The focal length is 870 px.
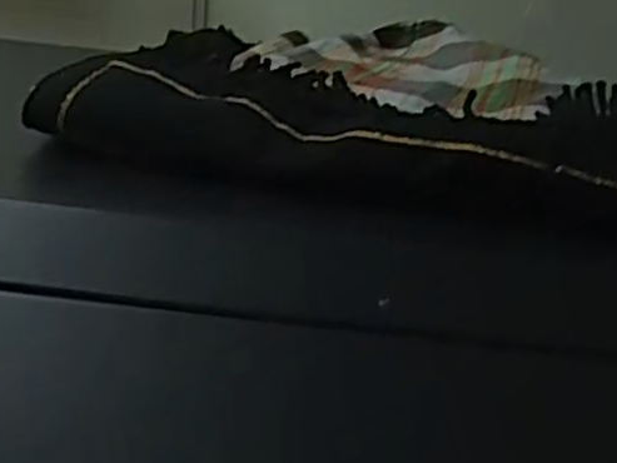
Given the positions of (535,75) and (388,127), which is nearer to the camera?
(388,127)

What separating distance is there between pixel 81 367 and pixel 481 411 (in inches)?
13.85

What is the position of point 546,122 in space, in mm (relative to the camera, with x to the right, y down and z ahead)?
(115, -53, 422)

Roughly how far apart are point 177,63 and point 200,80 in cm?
3.5

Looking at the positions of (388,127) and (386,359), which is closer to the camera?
(388,127)

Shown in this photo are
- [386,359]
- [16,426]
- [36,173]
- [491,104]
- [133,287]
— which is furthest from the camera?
[16,426]

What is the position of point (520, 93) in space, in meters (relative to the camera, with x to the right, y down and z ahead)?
(0.126, -0.082, 0.517)

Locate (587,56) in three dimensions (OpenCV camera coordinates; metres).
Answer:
(0.336, -0.210, 1.044)

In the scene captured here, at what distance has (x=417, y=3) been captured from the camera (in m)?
1.259

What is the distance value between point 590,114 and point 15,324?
1.729 ft

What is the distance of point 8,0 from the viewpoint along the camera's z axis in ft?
4.936

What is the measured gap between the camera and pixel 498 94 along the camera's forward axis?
20.27 inches

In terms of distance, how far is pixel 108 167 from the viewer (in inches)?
18.12

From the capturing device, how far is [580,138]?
1.356 feet

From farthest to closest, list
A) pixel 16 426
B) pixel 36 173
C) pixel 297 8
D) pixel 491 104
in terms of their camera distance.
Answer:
pixel 297 8 → pixel 16 426 → pixel 491 104 → pixel 36 173

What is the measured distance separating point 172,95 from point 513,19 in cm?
81.9

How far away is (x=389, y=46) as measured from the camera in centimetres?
70.8

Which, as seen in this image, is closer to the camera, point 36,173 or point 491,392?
point 36,173

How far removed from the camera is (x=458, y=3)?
3.977ft

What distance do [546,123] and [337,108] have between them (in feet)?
0.345

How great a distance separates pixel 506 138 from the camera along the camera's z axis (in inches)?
16.22

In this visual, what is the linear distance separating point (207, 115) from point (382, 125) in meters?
0.089

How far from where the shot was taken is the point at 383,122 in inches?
17.02
